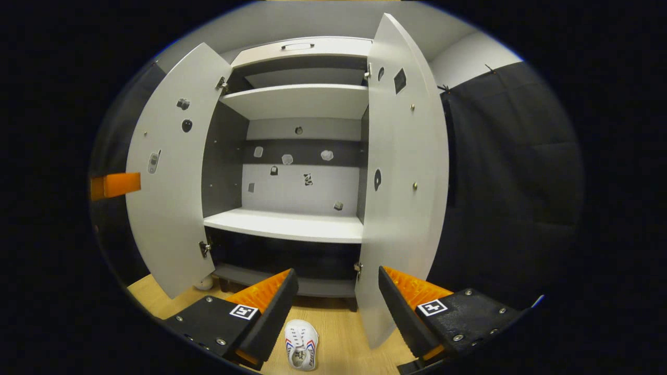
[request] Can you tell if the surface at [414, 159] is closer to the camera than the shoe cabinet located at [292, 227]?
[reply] Yep
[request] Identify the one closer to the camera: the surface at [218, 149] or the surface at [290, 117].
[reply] surface at [218, 149]
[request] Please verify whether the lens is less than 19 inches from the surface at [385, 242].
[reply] Yep
